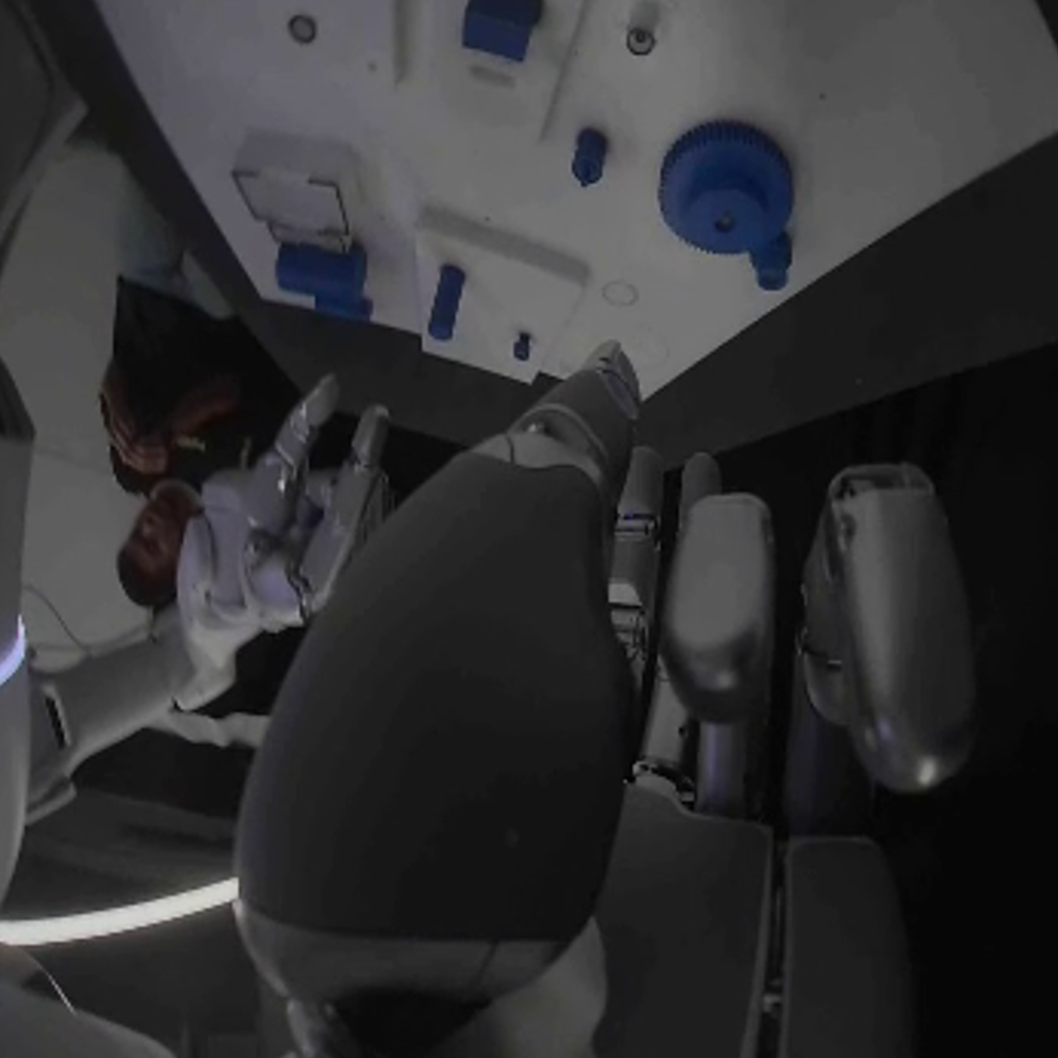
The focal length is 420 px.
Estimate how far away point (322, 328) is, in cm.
38.3
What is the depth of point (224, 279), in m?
0.30
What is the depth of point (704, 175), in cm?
14.3
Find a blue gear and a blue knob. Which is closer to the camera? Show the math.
Blue gear: pixel (723, 188), depth ≈ 13.9 cm
Blue knob: pixel (447, 295), depth ≈ 23.2 cm
Comparison: 13.9 < 23.2
Answer: blue gear
